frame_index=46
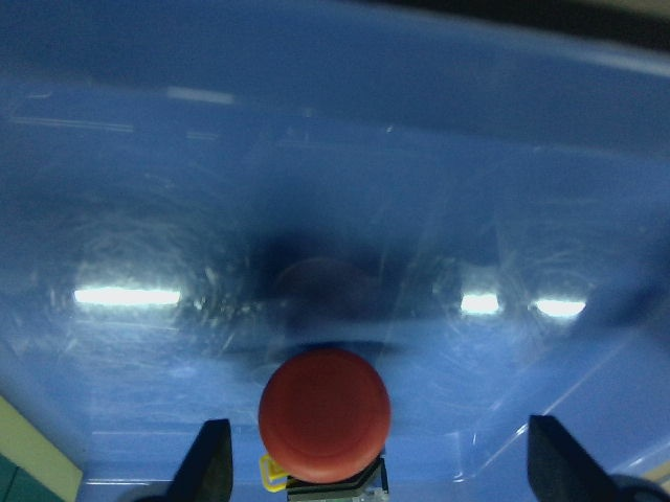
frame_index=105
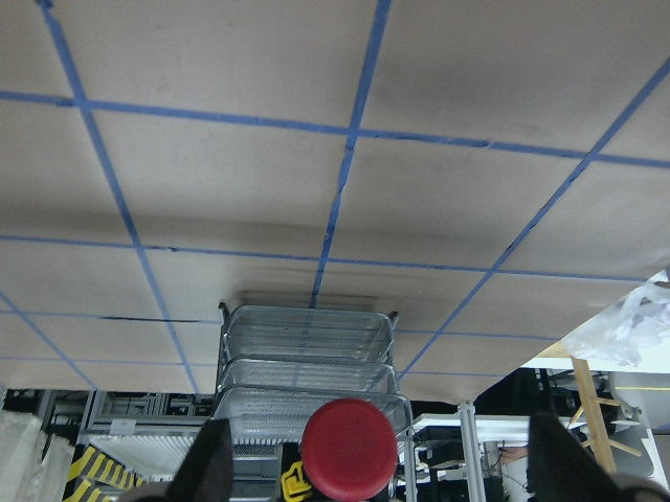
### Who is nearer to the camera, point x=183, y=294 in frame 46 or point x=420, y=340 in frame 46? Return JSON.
{"estimate": "point x=183, y=294 in frame 46"}

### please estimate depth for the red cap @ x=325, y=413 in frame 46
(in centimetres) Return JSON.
{"estimate_cm": 13.5}

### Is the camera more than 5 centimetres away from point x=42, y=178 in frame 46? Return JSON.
{"estimate": true}

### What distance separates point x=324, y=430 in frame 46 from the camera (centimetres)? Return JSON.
{"estimate_cm": 13.3}

